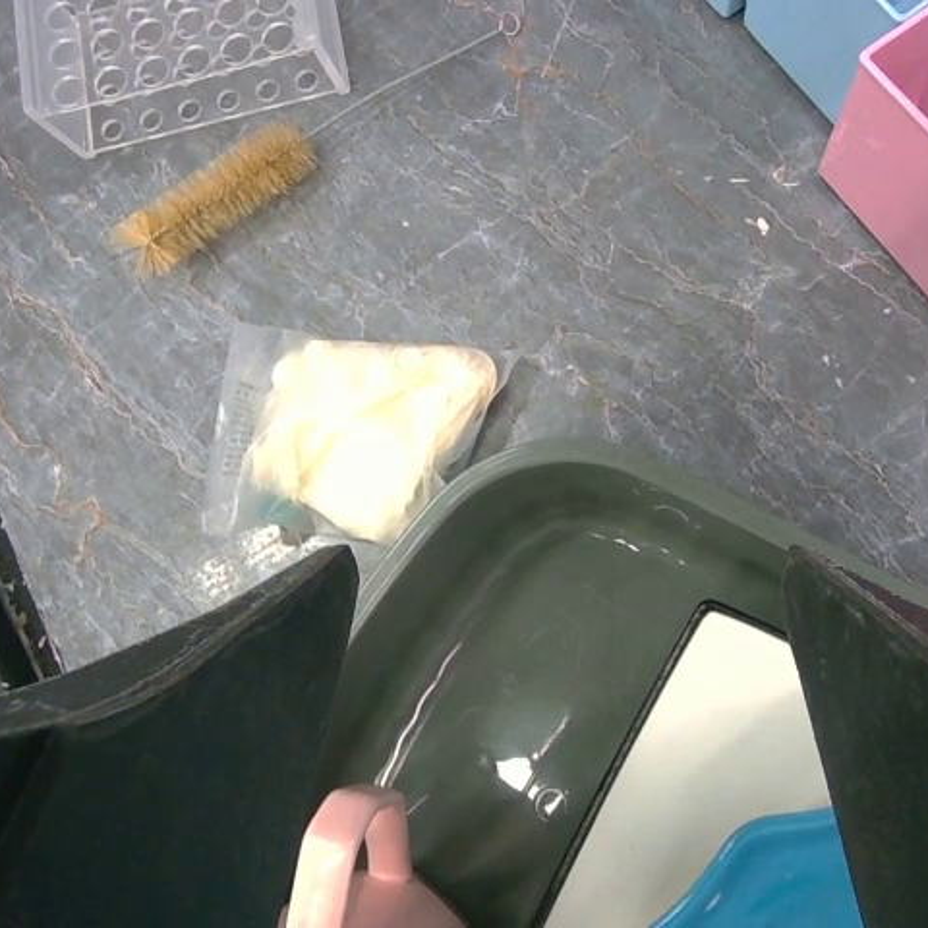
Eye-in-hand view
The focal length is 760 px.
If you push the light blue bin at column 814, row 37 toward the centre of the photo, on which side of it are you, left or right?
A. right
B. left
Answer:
A
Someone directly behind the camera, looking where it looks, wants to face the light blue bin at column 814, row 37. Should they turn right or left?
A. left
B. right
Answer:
B
